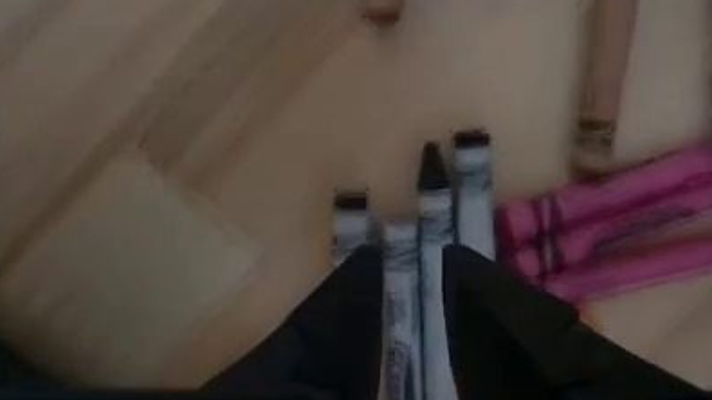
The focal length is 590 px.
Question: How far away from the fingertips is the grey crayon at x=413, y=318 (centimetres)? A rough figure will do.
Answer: 4 centimetres

